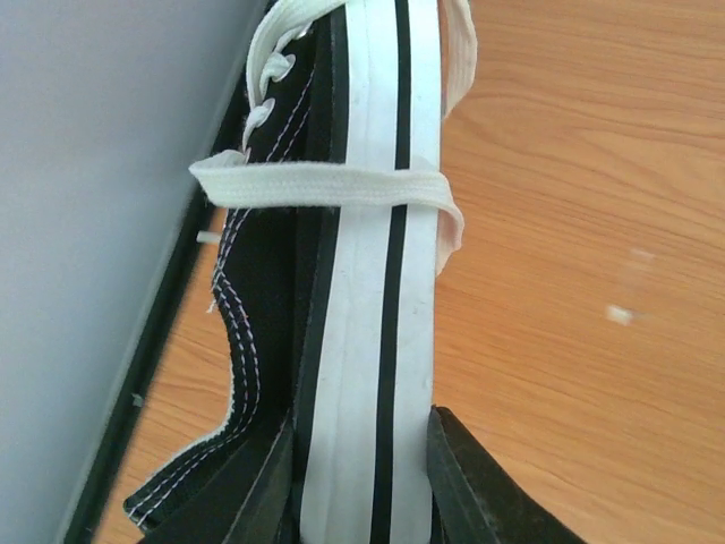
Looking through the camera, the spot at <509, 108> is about 0.245 meters away.
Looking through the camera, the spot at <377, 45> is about 0.105 meters away.
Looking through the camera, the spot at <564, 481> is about 0.213 meters away.
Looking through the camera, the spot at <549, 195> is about 0.234 meters away.
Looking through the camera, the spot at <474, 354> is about 0.228 meters away.
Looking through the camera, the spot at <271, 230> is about 0.106 meters away.
